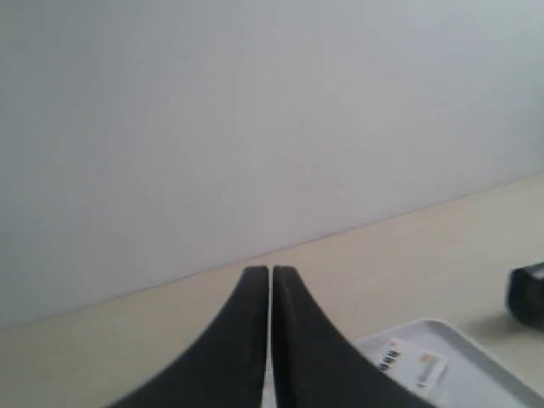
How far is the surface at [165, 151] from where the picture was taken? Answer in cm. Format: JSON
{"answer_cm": 62.0}
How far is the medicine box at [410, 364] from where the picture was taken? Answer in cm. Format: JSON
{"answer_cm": 42.2}
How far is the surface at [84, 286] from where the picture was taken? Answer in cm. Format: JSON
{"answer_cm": 65.2}
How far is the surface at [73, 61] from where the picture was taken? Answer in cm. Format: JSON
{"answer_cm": 53.5}
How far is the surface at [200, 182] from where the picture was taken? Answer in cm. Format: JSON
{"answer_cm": 65.8}
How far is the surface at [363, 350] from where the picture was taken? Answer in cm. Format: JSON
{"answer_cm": 50.5}
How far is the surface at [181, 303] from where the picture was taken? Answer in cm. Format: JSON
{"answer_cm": 65.2}
